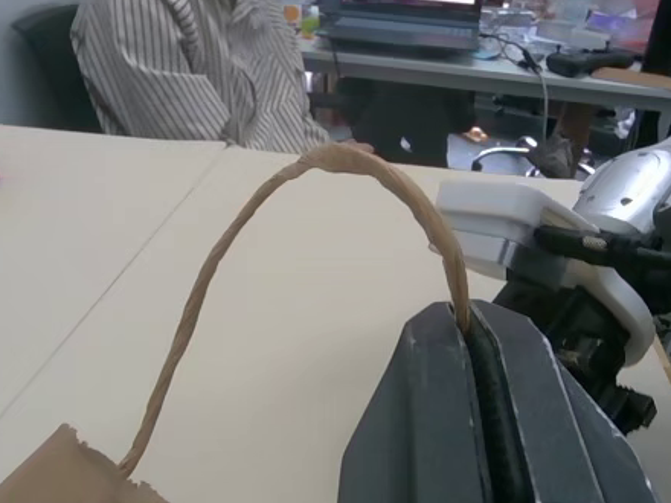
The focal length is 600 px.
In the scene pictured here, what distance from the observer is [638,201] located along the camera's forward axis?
27.5cm

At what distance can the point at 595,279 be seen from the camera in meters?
0.245

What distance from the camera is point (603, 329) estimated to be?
253 mm

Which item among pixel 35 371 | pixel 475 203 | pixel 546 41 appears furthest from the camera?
pixel 546 41

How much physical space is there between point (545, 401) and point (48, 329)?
1.482 ft

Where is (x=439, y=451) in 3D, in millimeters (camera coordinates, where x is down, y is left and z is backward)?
(21, -11, -61)

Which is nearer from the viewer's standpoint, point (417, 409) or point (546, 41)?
point (417, 409)

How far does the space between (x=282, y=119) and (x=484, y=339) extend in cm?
98.4

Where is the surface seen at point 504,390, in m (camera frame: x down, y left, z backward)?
(0.016, -0.020, -0.068)

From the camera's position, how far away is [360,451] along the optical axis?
0.066 metres

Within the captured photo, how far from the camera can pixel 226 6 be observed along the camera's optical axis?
3.170ft

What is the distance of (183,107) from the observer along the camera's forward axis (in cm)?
92.7

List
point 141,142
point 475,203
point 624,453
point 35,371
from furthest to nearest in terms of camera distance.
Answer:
point 141,142 → point 35,371 → point 475,203 → point 624,453

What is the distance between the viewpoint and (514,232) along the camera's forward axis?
0.738 ft

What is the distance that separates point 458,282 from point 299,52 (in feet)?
3.365

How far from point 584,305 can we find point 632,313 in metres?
0.024

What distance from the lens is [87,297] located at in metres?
0.485

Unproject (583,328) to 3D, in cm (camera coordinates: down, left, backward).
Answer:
(3.3, -10.7, -25.0)

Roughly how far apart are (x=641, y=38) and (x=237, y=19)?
2.546 ft

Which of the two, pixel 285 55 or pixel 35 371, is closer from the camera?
pixel 35 371

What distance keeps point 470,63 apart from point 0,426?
943 mm

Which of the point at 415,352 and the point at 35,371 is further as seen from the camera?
the point at 35,371

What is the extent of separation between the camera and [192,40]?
0.933 m
